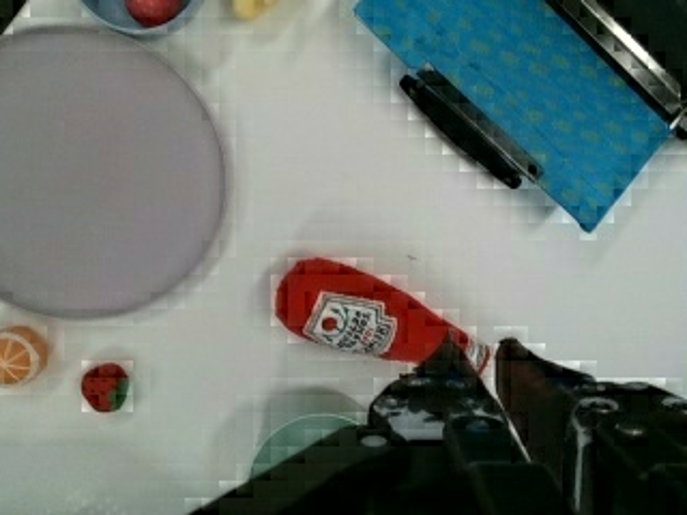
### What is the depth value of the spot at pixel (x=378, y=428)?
~11.6 cm.

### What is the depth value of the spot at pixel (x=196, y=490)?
~59.6 cm.

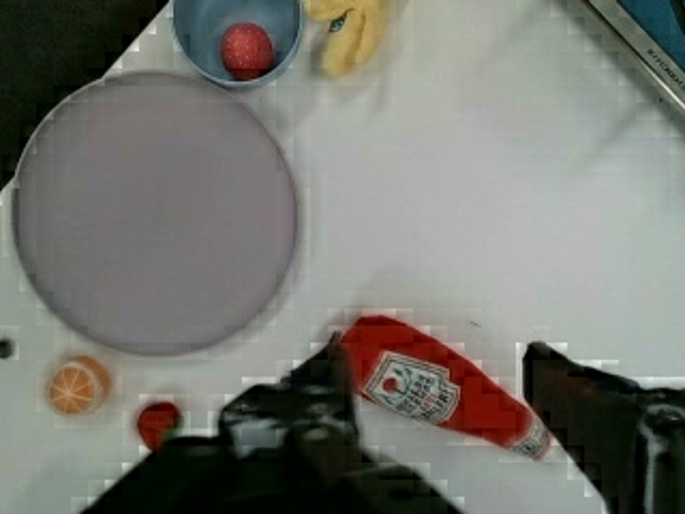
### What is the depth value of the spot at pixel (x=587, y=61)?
~63.3 cm.

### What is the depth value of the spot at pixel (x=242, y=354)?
~60.3 cm.

